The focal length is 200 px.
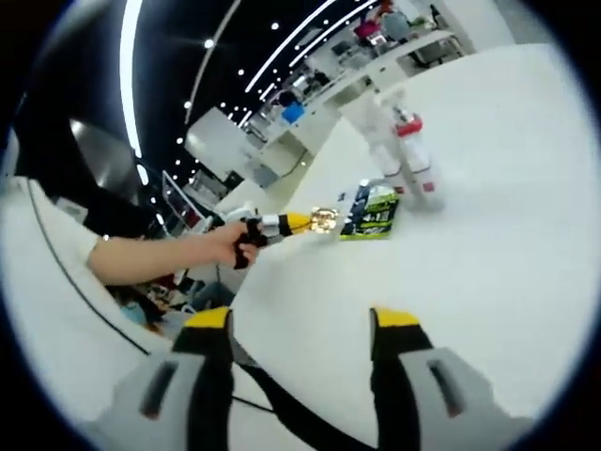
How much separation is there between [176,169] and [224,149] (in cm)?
159.8

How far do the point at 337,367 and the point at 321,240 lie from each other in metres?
0.264

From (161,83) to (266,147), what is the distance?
7.709ft

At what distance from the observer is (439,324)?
152 mm

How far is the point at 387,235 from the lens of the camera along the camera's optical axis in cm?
28.7

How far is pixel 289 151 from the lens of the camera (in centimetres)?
376.0

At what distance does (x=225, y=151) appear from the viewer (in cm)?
408.5

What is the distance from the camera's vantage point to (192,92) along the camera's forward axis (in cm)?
265.9

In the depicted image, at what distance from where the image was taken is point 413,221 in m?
0.266

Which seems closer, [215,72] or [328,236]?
[328,236]

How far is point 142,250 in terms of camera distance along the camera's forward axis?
27.3cm

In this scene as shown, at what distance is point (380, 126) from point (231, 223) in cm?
32.0

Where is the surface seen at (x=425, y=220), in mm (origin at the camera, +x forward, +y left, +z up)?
(249, -183, 4)

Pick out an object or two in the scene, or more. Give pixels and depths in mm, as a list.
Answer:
- green box [374,212]: 340 mm

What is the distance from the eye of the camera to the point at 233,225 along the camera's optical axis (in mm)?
373

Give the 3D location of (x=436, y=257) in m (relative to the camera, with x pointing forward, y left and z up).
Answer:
(0.204, -0.170, -0.044)

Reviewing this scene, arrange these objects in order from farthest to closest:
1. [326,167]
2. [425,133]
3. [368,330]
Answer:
1. [326,167]
2. [425,133]
3. [368,330]
